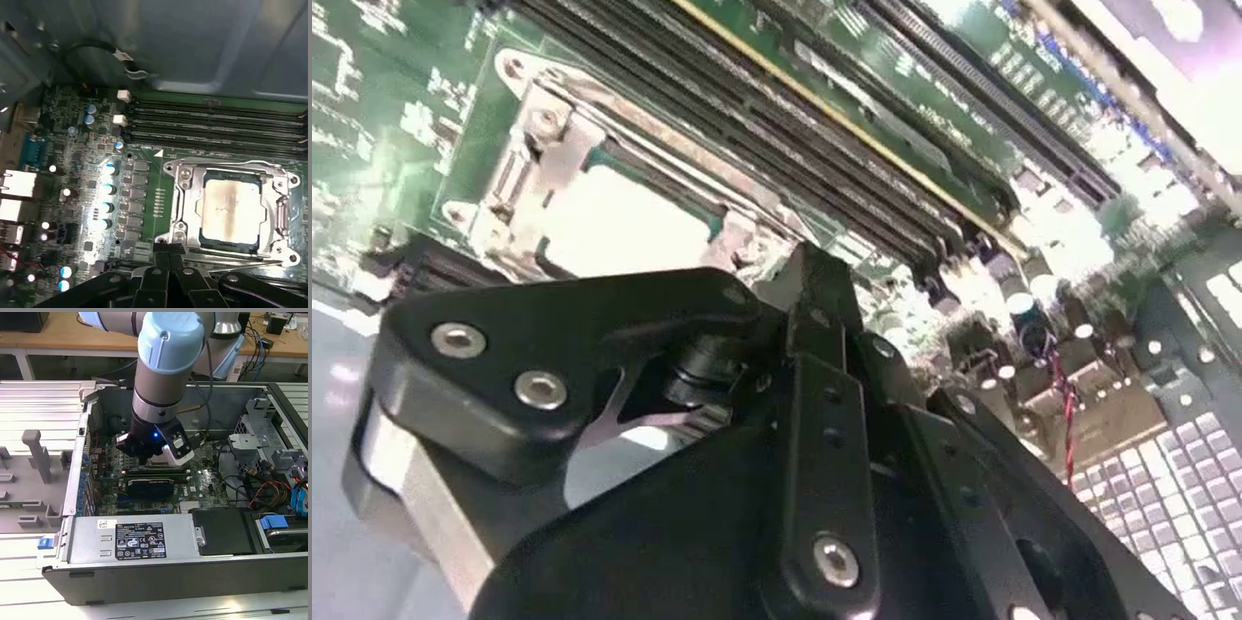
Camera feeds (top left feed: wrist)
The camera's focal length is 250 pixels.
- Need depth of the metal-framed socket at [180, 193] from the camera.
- 0.191 meters.
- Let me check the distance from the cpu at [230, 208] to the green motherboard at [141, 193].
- 0.066 meters.
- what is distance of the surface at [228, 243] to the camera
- 0.182 meters.
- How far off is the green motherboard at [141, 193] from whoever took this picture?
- 0.191 meters.
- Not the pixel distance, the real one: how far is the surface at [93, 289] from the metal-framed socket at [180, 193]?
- 0.106 meters.
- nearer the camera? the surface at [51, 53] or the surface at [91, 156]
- The surface at [51, 53].
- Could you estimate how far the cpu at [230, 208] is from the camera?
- 0.183 meters.
